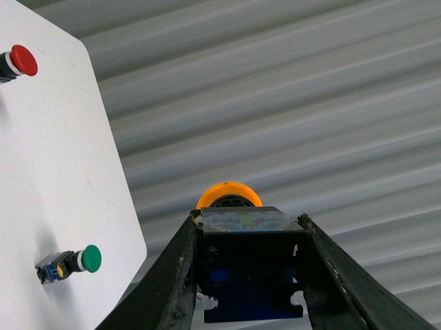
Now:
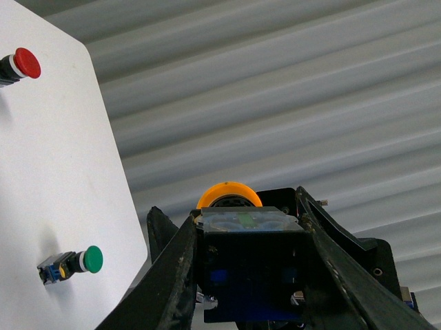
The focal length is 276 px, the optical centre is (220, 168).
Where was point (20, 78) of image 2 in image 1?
[16, 75]
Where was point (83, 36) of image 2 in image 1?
[80, 34]
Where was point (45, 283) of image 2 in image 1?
[43, 283]
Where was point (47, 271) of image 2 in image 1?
[45, 270]
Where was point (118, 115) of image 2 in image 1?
[117, 114]
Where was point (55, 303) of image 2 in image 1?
[53, 303]
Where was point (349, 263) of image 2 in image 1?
on the gripper
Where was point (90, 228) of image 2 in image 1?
[89, 227]
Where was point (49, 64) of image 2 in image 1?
[47, 61]
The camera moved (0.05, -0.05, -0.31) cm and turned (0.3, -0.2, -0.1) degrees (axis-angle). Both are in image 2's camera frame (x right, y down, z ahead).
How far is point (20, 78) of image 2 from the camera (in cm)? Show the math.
In image 1: (16, 75)
Lens distortion: small
Corrected for the turn = (16, 75) rotated by (-0.3, 0.2, 0.1) degrees = (18, 76)
Disparity in x = 18 - 20 = -2 px, too small to triangulate
Depth by eye: about 34.6 cm
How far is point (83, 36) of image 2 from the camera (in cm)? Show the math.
In image 1: (80, 34)
Lens distortion: small
Corrected for the turn = (80, 34) rotated by (-0.3, 0.2, 0.1) degrees = (82, 36)
Disparity in x = 82 - 83 = -1 px, too small to triangulate
Depth by eye: about 79.4 cm
